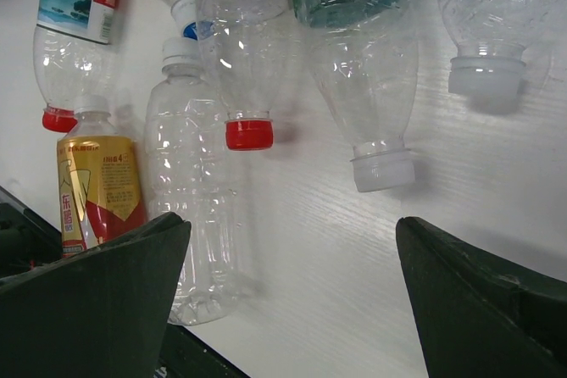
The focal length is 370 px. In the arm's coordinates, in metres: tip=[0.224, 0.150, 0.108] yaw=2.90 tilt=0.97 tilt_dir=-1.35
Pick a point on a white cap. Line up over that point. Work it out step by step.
White cap: pixel (381, 170)
Going straight down, the gripper lands at: (380, 196)
Offset right in the image ≈ 0.016 m
Offset up in the image ≈ 0.017 m
Image right, in the arm's axes = (cos(yaw), sin(yaw)) = (cos(2.90), sin(2.90)) = (-0.971, 0.239)
Image up, in the arm's axes = (-sin(yaw), cos(yaw)) = (-0.239, -0.971)
Move = offset right · image right + offset up · image up = 0.016 · (-0.971, 0.239) + 0.017 · (-0.239, -0.971) = (-0.020, -0.013) m
Goal = tip + move = (0.224, 0.150) + (-0.020, -0.013) = (0.204, 0.137) m
Distance to move = √((-0.020)² + (-0.013)²) = 0.024 m
Lined up before moving (within 0.02 m)? 0.024 ≥ 0.02, so no
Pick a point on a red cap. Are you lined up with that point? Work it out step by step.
Red cap: pixel (248, 133)
Going straight down, the gripper lands at: (380, 196)
Offset right in the image ≈ -0.076 m
Offset up in the image ≈ 0.039 m
Image right, in the arm's axes = (cos(yaw), sin(yaw)) = (cos(2.90), sin(2.90)) = (-0.971, 0.239)
Image up, in the arm's axes = (-sin(yaw), cos(yaw)) = (-0.239, -0.971)
Move = offset right · image right + offset up · image up = -0.076 · (-0.971, 0.239) + 0.039 · (-0.239, -0.971) = (0.064, -0.056) m
Goal = tip + move = (0.224, 0.150) + (0.064, -0.056) = (0.288, 0.094) m
Distance to move = √(0.064² + (-0.056)²) = 0.085 m
Lined up (within 0.02 m)? 0.085 ≥ 0.02, so no
